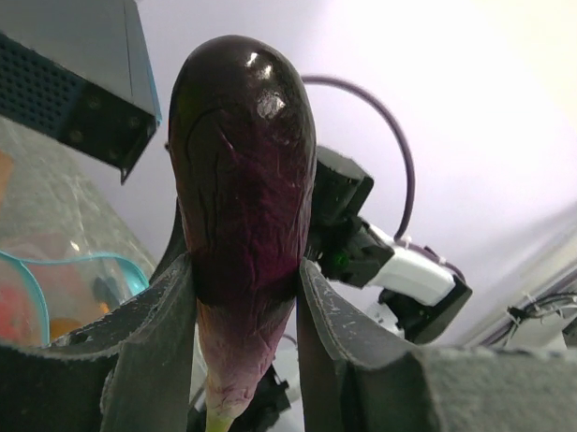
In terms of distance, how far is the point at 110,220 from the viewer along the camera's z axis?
2.730 feet

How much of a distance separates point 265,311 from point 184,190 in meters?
0.050

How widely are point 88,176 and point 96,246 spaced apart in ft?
0.807

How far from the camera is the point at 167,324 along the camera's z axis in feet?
0.285

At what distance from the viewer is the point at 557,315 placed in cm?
78.6

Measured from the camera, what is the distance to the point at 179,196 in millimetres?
127

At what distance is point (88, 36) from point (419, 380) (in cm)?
31.6

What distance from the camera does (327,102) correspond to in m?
0.841

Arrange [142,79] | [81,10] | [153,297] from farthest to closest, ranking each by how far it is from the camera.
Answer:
[81,10], [142,79], [153,297]

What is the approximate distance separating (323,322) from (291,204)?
0.150 feet

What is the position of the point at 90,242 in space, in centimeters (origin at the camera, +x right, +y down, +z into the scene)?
(-35.9, 4.8, 71.2)

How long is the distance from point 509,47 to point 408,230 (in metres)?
0.404

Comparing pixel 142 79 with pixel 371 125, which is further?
pixel 371 125

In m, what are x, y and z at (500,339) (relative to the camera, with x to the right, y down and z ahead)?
(0.421, 0.247, 0.819)

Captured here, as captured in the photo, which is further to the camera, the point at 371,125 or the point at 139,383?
the point at 371,125

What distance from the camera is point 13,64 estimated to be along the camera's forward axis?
7.86 inches

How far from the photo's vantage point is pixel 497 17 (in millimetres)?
803

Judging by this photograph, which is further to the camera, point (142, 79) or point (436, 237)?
point (436, 237)

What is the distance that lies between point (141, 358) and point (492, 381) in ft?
0.189

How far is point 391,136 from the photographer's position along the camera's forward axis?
835mm

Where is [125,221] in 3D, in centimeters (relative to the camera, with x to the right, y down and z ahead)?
(-36.7, 1.2, 89.3)

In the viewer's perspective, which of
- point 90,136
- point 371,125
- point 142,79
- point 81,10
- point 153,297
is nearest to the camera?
point 153,297

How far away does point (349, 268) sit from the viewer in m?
0.404
